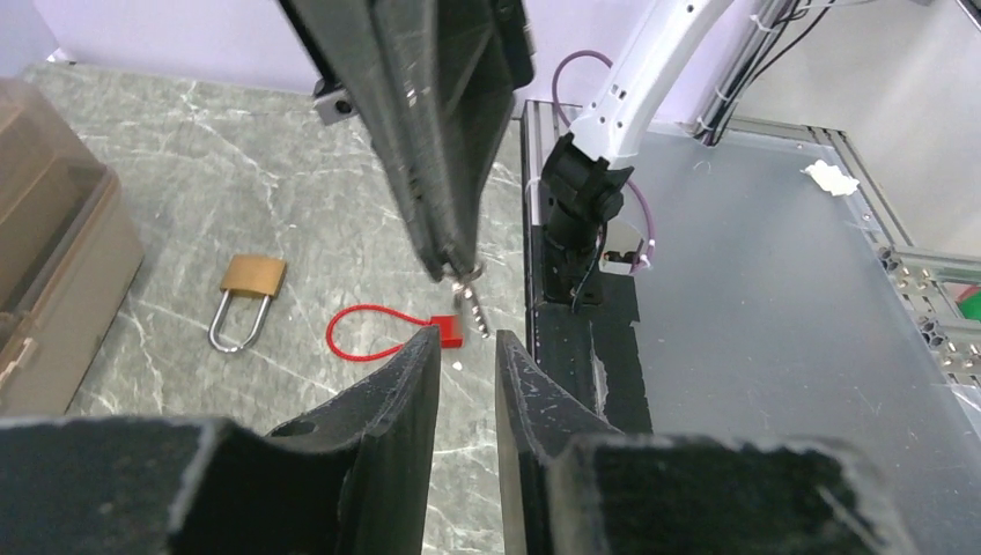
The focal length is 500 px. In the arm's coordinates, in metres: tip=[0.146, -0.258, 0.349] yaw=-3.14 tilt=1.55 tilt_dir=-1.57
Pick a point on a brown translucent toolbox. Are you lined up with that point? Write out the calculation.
Brown translucent toolbox: at (69, 243)
Where the gripper would land if it went straight down: (468, 339)
Error right in the picture: about -0.321 m
Error up in the picture: about 0.195 m
Picture right, in the arm's axes = (cos(yaw), sin(yaw)) = (cos(-3.14), sin(-3.14)) = (-1.000, -0.002)
Picture up, in the arm's axes = (-sin(yaw), cos(yaw)) = (0.002, -1.000)
Move = error right * picture right + error up * picture up = -0.321 * (-1.000, -0.002) + 0.195 * (0.002, -1.000) = (0.321, -0.194) m
Goal = tip + move = (0.146, -0.258) + (0.321, -0.194) = (0.467, -0.452) m
Distance to move = sqrt(0.321^2 + (-0.194)^2) = 0.375 m
Lined up (within 0.02 m)? 0.375 >= 0.02, so no
